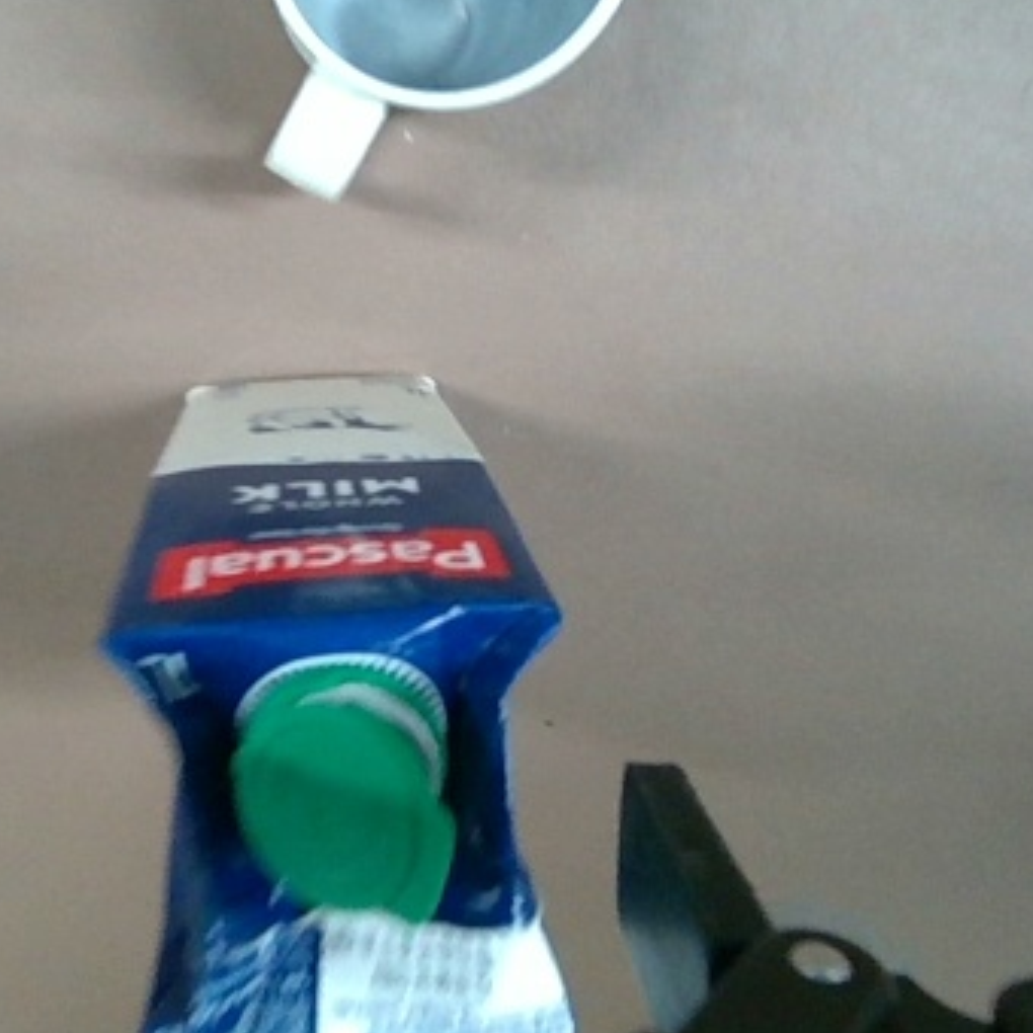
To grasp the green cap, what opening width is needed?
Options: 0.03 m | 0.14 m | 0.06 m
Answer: 0.03 m
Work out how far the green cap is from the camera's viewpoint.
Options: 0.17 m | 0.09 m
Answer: 0.17 m
